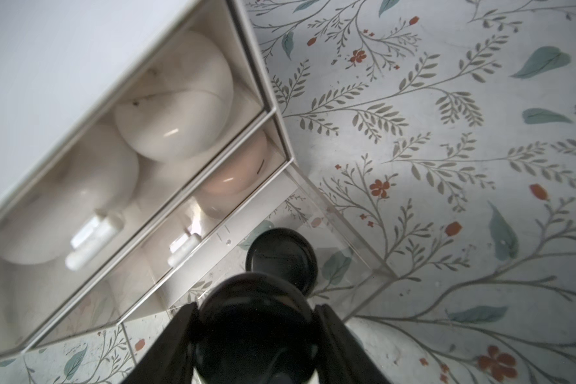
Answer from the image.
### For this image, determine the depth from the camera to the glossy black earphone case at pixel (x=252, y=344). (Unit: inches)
3.1 inches

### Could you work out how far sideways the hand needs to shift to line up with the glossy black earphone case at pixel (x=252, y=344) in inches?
left: 0.1 inches

